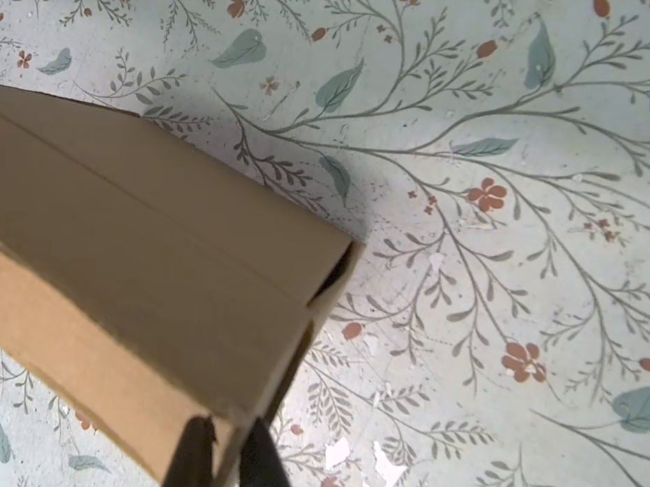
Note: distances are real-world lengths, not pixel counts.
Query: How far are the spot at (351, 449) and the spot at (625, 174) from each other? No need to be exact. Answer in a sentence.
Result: The actual distance between the spot at (351, 449) and the spot at (625, 174) is close to 18 cm.
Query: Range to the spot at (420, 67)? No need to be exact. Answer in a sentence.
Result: The camera sees the spot at (420, 67) at a depth of 25 cm.
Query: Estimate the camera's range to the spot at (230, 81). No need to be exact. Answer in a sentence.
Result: The camera's distance to the spot at (230, 81) comes out to 26 cm.
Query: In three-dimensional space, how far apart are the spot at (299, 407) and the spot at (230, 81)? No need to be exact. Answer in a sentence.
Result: The straight-line distance between the spot at (299, 407) and the spot at (230, 81) is 18 cm.
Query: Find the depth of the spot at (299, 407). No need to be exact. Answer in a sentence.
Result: The z-distance from the camera to the spot at (299, 407) is 28 cm.
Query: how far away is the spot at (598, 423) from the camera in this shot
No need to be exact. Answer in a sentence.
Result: The image puts the spot at (598, 423) at a depth of 26 cm.
